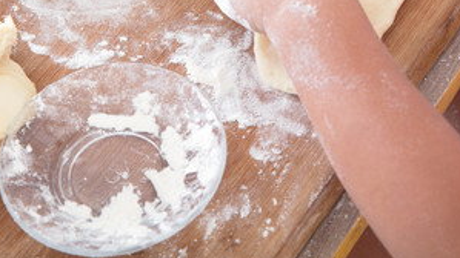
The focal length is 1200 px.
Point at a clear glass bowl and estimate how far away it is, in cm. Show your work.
Position in the image: (111, 160)
Endpoints: (2, 197), (222, 125)
Size in the image = √((222 - 2)² + (197 - 125)²) = 231 px
Real size ≈ 13.0 cm
Distance = focal length · real size / size in the image = 1200 · 13.0 / 231 = 67.5 cm
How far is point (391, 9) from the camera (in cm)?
72.9
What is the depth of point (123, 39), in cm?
72.7
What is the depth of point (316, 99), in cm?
64.4
